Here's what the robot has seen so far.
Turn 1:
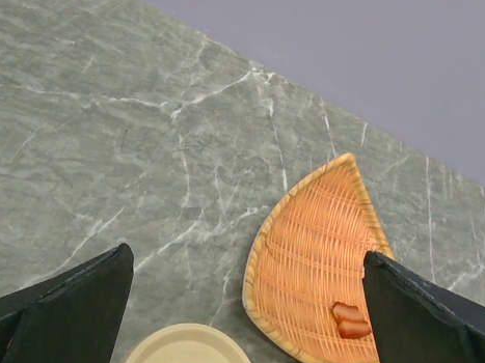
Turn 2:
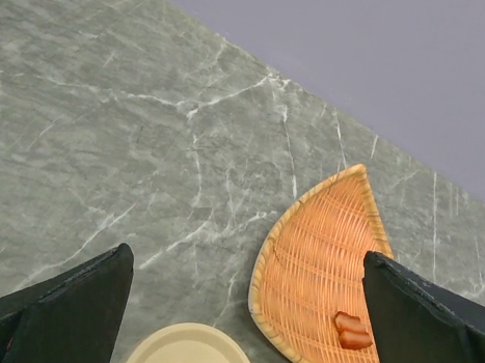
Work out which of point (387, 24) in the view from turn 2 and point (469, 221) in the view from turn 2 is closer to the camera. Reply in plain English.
Point (387, 24) in the view from turn 2 is closer to the camera.

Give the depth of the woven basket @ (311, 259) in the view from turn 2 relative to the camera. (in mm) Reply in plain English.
It's 419 millimeters away.

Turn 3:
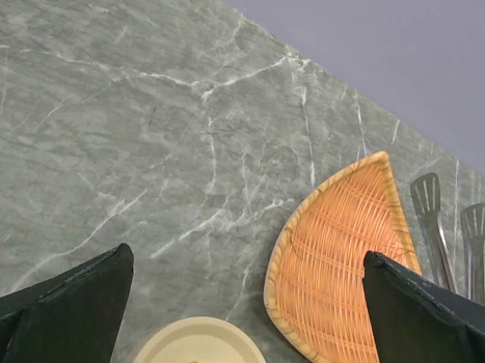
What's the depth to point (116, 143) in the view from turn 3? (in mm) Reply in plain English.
About 342 millimeters from the camera.

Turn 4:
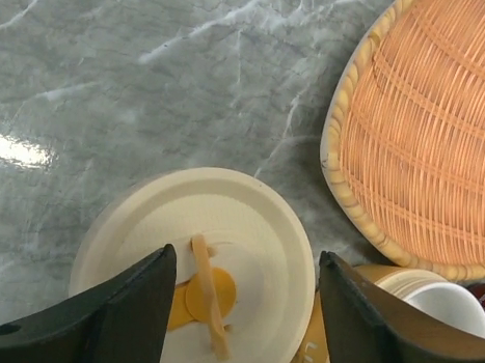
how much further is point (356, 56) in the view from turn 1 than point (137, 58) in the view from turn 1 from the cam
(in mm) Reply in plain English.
The gap is 111 millimeters.

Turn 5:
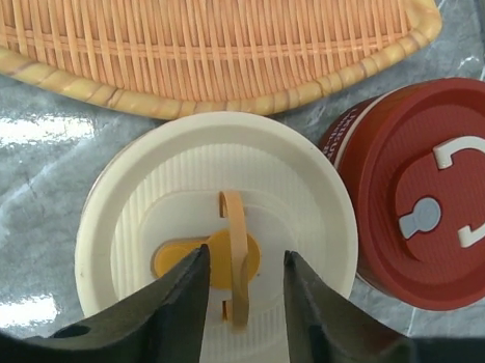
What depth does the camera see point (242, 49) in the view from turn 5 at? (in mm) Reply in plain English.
I'd say 215 millimeters.

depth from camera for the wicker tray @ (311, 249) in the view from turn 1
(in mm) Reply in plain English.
Depth: 425 millimeters.

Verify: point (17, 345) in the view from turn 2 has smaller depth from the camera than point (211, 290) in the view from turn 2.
Yes

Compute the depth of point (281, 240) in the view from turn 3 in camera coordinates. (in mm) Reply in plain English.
I'd say 343 millimeters.

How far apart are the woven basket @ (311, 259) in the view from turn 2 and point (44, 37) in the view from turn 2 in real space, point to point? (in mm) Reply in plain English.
Roughly 332 millimeters.

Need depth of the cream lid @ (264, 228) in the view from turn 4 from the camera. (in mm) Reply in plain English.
About 202 millimeters.

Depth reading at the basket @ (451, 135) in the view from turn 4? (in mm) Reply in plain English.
Roughly 281 millimeters.

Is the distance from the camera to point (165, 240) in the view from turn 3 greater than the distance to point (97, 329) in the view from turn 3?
Yes

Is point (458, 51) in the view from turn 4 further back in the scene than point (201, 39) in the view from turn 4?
Yes

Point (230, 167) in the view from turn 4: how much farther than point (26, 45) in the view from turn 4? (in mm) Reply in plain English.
Depth difference is 39 millimeters.

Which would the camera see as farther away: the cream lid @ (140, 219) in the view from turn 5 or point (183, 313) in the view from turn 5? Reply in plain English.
The cream lid @ (140, 219) in the view from turn 5 is the more distant one.

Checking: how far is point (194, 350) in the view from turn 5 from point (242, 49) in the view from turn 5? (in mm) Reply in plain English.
Around 156 millimeters, point to point.

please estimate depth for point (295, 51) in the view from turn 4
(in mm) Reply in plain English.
Its depth is about 232 millimeters.

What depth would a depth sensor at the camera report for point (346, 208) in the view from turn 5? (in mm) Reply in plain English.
Approximately 174 millimeters.

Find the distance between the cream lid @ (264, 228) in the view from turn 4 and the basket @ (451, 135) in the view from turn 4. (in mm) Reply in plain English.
Just about 167 millimeters.

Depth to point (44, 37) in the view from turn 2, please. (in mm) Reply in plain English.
The depth is 387 millimeters.

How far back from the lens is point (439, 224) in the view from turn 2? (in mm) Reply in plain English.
Close to 626 millimeters.

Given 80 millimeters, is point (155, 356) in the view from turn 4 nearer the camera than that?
No

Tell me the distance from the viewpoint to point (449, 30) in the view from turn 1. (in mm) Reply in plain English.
It's 527 millimeters away.

